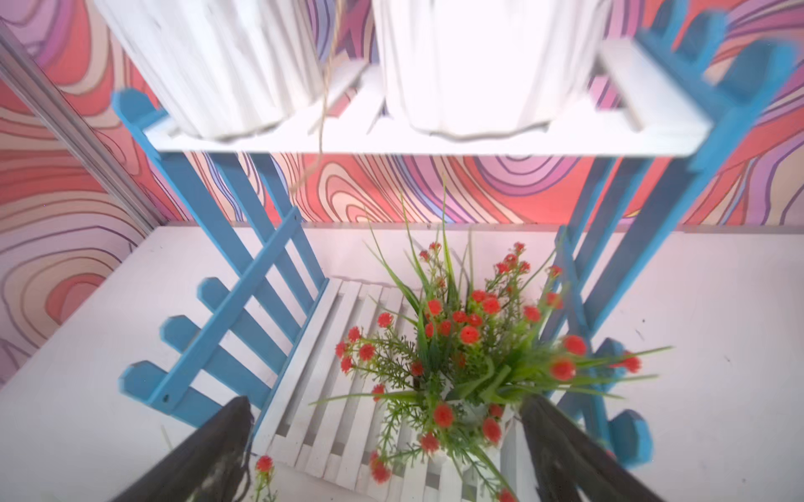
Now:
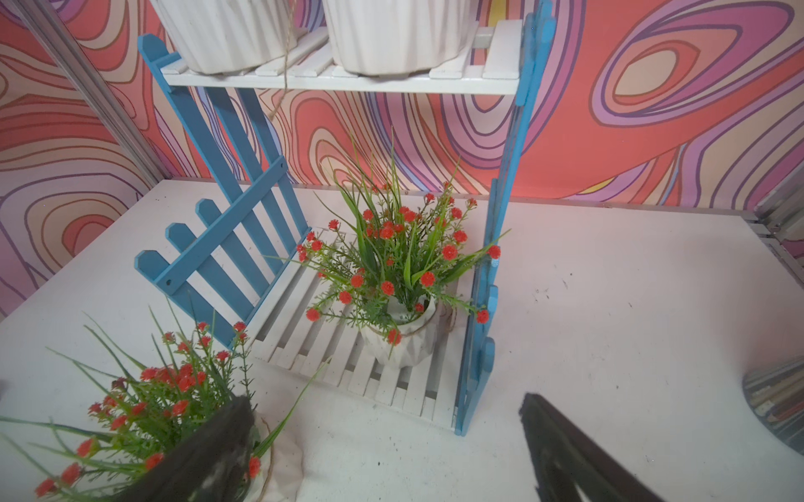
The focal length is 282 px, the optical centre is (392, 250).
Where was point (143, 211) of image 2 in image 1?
[137, 265]
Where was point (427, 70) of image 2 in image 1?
[546, 123]
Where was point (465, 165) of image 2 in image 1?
[495, 193]
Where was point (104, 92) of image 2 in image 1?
[88, 139]
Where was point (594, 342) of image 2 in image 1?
[695, 414]
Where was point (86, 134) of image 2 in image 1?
[70, 186]
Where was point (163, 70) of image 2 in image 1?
[148, 133]
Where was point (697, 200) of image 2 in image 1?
[765, 217]
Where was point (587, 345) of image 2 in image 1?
[687, 418]
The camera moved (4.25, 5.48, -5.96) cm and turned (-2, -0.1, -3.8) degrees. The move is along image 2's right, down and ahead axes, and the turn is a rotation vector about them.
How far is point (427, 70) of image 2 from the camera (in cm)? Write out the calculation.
Same point in image 1: (546, 123)
Lens distortion: small, but non-square pixels can throw off triangulation
Depth by eye ≈ 17.3 cm
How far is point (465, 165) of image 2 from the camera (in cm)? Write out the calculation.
Same point in image 1: (495, 193)
Lens distortion: small
Without the rotation = (495, 193) rotated by (2, 0.1, 3.8) degrees = (500, 190)
Shift in x = 500 - 465 = 35 px
Pixels from centre = 500 - 392 = 108 px
Depth = (focal length · move right - pixels from centre · move ahead) / shift = (282 · 4.25 - 108 · (-5.96)) / 35 = (1198.5 - (-643.68)) / 35 = 1842.18 / 35 = 52.6 cm
